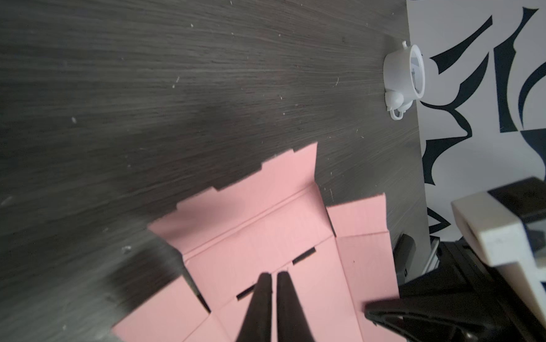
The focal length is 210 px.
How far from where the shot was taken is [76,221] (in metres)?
0.108

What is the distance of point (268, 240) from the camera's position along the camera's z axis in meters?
0.144

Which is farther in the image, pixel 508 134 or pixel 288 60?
pixel 508 134

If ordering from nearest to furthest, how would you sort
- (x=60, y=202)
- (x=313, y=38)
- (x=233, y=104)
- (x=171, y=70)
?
(x=60, y=202)
(x=171, y=70)
(x=233, y=104)
(x=313, y=38)

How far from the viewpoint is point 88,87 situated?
0.111m

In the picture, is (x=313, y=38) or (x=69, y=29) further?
(x=313, y=38)

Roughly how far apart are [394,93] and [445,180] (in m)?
0.326

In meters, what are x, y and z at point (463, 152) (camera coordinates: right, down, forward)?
(0.452, -0.040, 0.491)

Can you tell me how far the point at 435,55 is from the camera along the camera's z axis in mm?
486

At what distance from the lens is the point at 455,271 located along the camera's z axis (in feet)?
0.559

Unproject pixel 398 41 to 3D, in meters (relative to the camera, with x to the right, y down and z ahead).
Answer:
(0.252, -0.244, 0.413)

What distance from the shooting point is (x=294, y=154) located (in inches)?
4.57

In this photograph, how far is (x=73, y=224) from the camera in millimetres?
107

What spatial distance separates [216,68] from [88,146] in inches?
3.76

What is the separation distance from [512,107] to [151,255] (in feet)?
2.148

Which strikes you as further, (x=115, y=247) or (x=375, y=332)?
(x=375, y=332)

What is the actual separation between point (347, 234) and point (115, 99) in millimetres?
172

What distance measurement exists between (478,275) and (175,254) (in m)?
0.227

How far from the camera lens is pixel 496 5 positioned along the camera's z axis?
0.400 metres

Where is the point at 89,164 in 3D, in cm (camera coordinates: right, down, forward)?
(-9.8, -0.4, 11.1)

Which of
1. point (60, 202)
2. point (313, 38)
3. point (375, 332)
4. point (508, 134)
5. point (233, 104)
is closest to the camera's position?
point (60, 202)

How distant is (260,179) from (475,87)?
1.928 feet

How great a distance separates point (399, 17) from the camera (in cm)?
42.3
